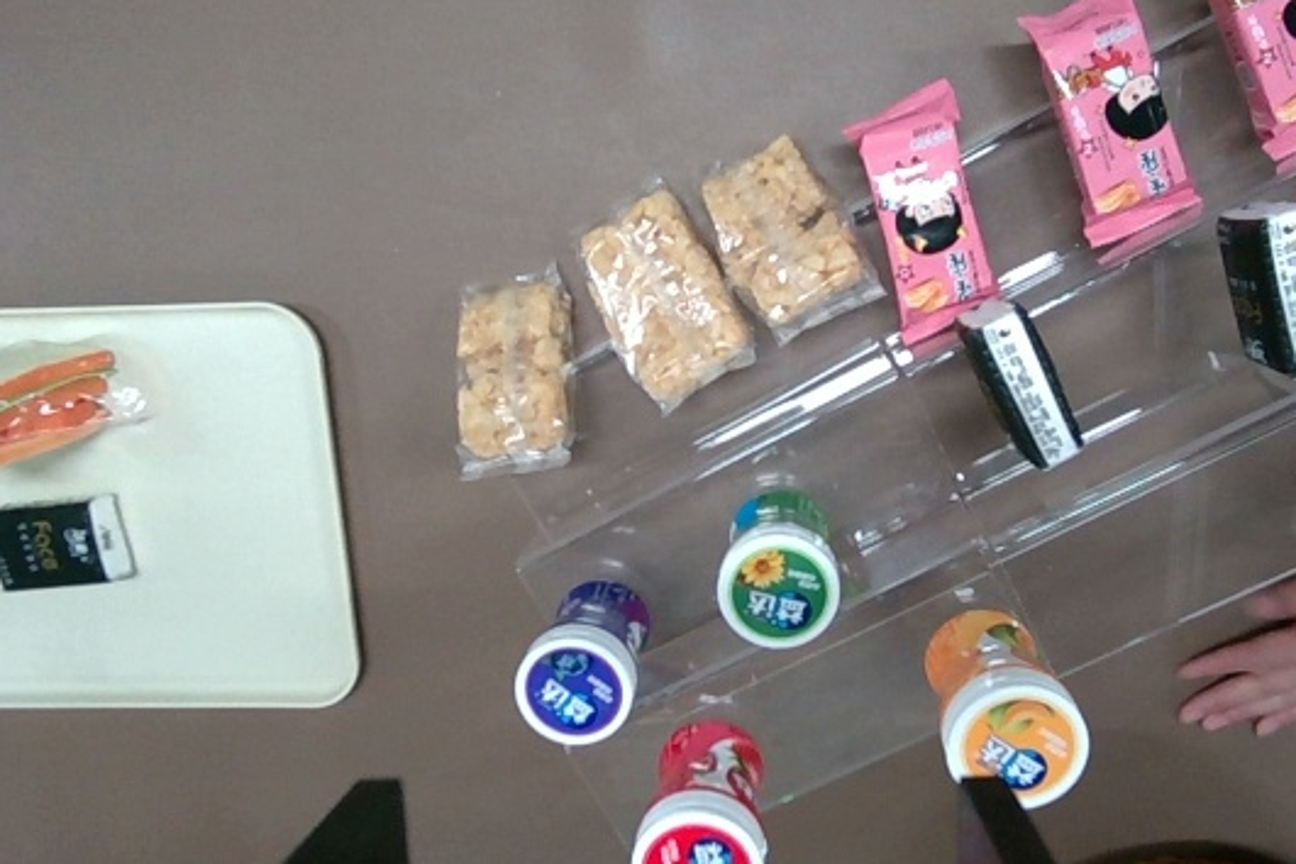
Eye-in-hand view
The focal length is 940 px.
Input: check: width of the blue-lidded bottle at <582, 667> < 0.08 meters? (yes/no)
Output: Yes.
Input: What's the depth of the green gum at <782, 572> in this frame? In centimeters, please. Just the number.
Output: 42.3
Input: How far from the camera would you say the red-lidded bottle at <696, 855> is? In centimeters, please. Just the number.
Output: 38.2
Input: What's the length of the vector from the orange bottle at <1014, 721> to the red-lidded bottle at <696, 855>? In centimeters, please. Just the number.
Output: 13.9
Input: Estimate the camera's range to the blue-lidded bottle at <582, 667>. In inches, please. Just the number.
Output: 17.0
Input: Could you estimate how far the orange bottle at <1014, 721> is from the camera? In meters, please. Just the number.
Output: 0.364
